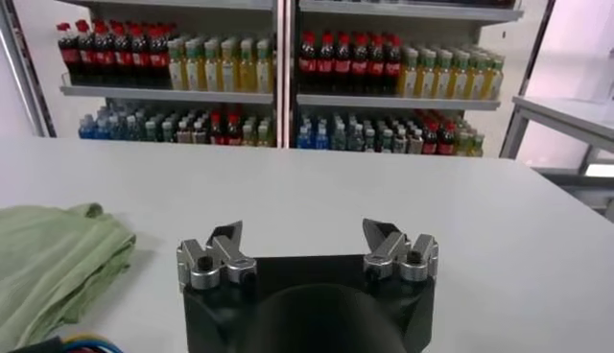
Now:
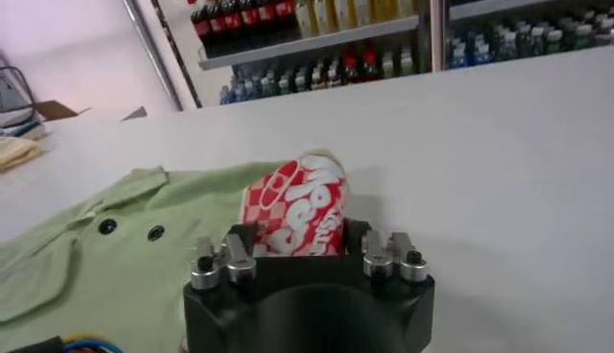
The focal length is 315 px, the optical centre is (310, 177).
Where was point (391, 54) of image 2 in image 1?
[254, 119]
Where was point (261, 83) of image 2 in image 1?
[127, 120]
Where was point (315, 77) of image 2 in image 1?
[181, 125]
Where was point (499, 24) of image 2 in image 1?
[337, 115]
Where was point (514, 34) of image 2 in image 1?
[343, 125]
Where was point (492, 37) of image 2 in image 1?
[331, 124]
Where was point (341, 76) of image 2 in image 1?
[206, 129]
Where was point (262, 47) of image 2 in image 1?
[131, 88]
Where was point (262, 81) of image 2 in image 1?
[128, 117]
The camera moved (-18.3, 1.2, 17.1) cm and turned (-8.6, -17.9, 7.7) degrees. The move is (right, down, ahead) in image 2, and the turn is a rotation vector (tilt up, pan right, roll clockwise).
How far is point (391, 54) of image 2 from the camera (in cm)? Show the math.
In image 1: (254, 119)
Lens distortion: small
Without the rotation = (254, 119) rotated by (8.6, 17.9, -7.7) degrees = (342, 71)
Shift in x = 342 - 391 = -49 px
Pixels from centre = 342 - 310 = 32 px
Depth = (focal length × move right - pixels from centre × move ahead) / shift = (315 × (-18.3) - 32 × 17.1) / (-49) = (-5764.5 - 547.2) / (-49) = -6311.7 / (-49) = 128.8 cm
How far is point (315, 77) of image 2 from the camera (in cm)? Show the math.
In image 1: (181, 125)
Lens distortion: small
Without the rotation = (181, 125) rotated by (8.6, 17.9, -7.7) degrees = (275, 91)
Shift in x = 275 - 315 = -40 px
Pixels from centre = 275 - 310 = -35 px
Depth = (focal length × move right - pixels from centre × move ahead) / shift = (315 × (-18.3) - (-35) × 17.1) / (-40) = (-5764.5 - (-598.5)) / (-40) = -5166 / (-40) = 129.2 cm
